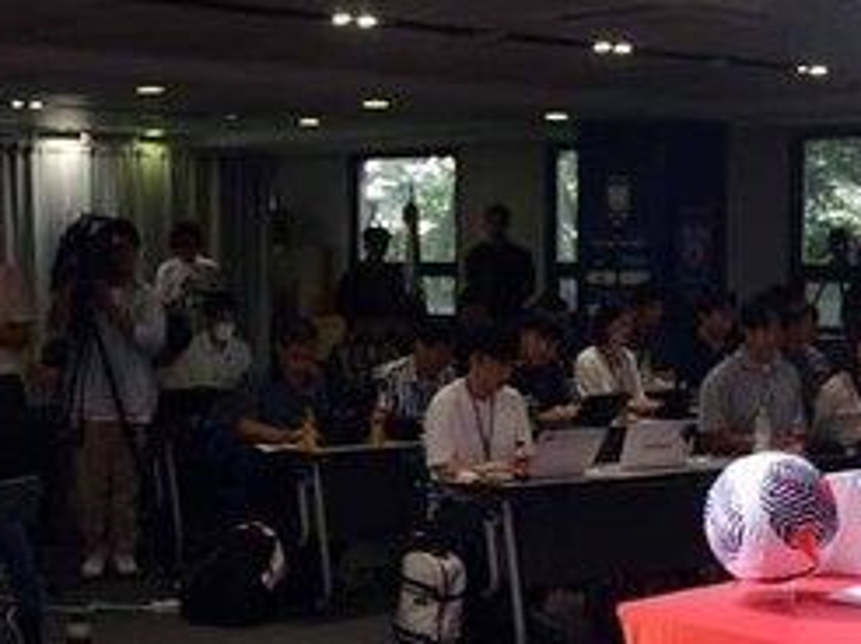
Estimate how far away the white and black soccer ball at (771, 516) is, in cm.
325.4
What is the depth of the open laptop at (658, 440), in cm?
732.8
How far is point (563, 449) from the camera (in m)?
6.922
